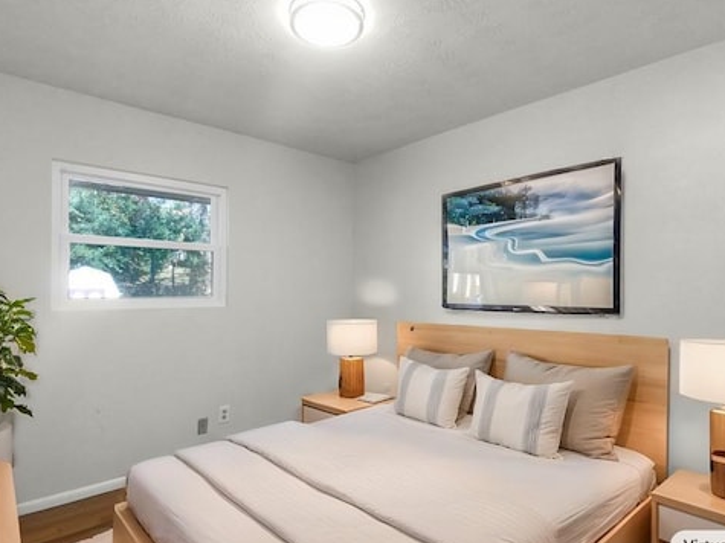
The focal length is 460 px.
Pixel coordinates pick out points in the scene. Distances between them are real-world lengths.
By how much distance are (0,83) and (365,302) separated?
2.92 m

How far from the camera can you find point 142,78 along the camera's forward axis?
265cm

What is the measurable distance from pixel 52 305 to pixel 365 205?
2529mm

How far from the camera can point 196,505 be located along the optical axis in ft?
5.40

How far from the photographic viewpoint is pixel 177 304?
130 inches

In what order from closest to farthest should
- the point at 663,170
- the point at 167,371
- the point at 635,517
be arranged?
1. the point at 635,517
2. the point at 663,170
3. the point at 167,371

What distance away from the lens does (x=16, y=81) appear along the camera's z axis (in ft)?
8.65

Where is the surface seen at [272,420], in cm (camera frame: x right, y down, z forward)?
(-74, 122, 369)

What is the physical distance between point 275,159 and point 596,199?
95.4 inches

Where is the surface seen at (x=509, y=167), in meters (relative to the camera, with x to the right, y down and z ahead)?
(0.98, -0.70, 3.09)

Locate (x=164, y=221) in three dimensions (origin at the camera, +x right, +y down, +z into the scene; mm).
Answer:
(-1446, -359, 3308)

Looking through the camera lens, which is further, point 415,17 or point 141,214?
point 141,214

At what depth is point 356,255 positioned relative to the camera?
14.0ft

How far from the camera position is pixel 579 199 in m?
2.70

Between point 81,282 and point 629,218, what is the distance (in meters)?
3.33

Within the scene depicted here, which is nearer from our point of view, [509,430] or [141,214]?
[509,430]

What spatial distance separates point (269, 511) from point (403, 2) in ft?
6.80

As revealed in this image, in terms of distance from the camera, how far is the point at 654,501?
1.94 meters

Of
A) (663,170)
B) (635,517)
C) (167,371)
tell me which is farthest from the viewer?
(167,371)

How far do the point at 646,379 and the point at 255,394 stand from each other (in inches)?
105

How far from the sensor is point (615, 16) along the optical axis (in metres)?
2.06

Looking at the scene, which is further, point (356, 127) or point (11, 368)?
point (356, 127)

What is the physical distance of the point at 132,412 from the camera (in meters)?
3.02
